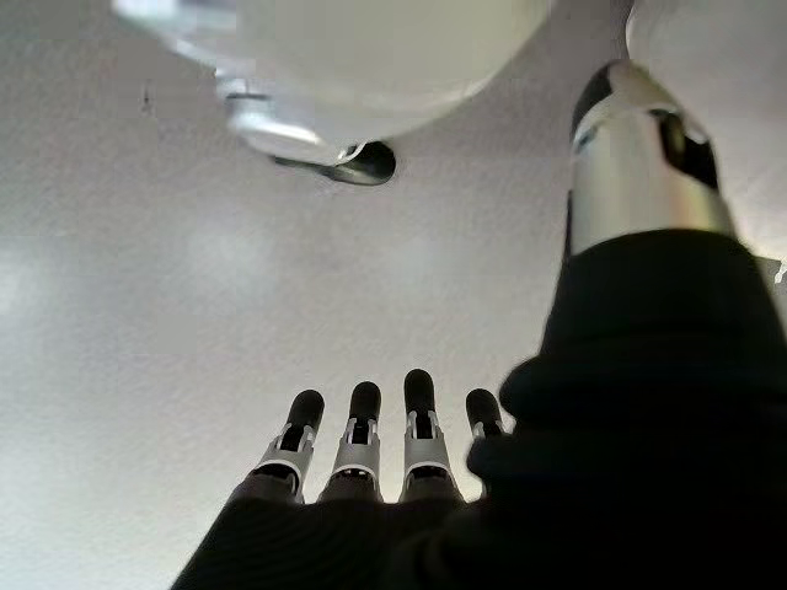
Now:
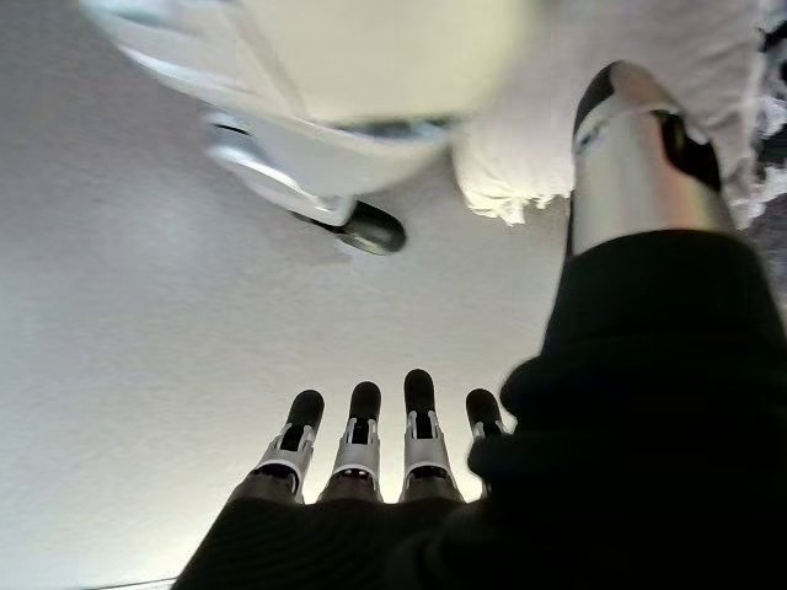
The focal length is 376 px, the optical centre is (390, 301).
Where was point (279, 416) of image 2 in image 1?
hidden
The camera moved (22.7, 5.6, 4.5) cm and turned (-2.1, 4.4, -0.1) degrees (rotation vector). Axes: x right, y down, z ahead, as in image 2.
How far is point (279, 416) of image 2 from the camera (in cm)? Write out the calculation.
In image 1: hidden, so can't triangulate
Depth ≈ 64.7 cm
